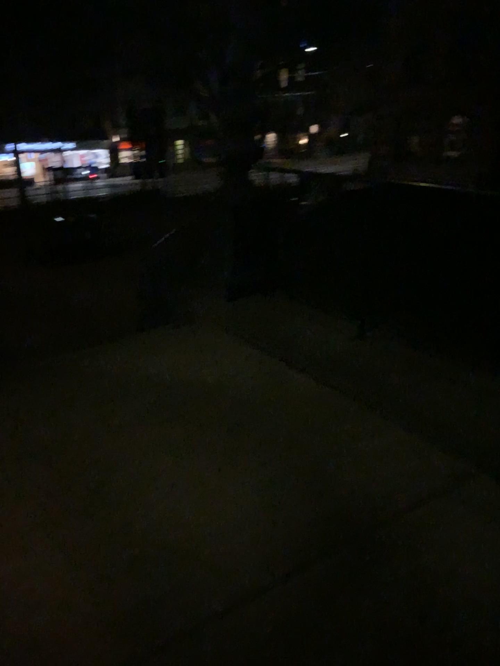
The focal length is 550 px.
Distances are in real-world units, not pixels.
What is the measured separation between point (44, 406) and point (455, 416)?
2.24m

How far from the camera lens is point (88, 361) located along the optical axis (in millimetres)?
3799

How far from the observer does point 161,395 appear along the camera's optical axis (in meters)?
3.29

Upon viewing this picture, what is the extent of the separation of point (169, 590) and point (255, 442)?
996mm

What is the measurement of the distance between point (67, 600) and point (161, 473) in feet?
2.44

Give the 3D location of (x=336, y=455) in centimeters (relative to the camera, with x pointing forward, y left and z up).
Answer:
(267, -42, -62)

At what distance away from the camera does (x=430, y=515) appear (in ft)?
7.40

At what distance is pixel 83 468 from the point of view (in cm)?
258

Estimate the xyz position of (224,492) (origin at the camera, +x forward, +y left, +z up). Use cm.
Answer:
(241, 11, -72)

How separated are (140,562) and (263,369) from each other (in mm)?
1751

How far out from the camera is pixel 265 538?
2.14 metres

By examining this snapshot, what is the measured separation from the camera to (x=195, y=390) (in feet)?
11.0

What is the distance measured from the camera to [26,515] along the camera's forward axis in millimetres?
2270

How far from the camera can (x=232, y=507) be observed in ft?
7.58

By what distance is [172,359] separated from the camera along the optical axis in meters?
3.80

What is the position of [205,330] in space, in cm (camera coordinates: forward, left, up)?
(426, 33, -4)
